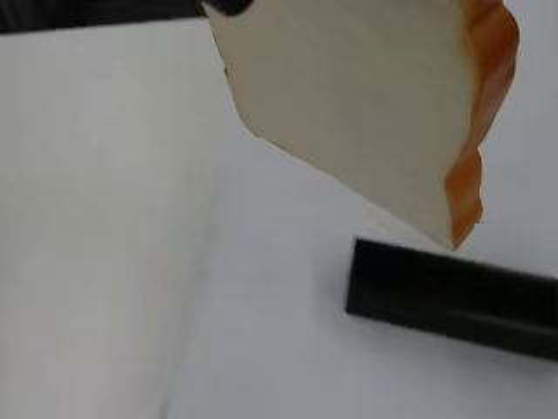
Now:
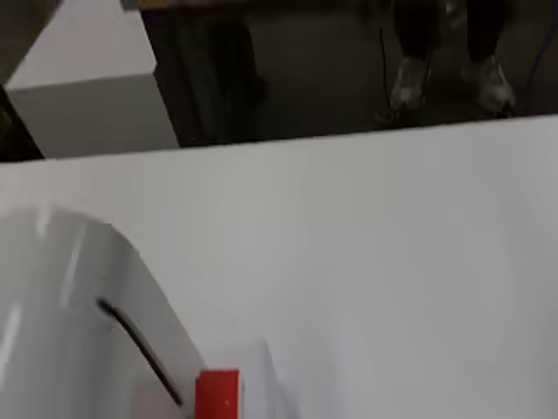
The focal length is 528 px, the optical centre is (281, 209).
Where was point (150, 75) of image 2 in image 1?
out of view
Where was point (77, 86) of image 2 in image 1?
out of view
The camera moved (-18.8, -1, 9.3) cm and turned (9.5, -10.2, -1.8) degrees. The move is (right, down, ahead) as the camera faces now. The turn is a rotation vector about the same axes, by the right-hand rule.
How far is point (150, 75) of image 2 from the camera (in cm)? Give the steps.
Match in image 1: out of view, so can't triangulate
Estimated depth ≈ 130.4 cm
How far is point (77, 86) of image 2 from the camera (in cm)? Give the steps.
Match in image 1: out of view, so can't triangulate
Estimated depth ≈ 133.9 cm
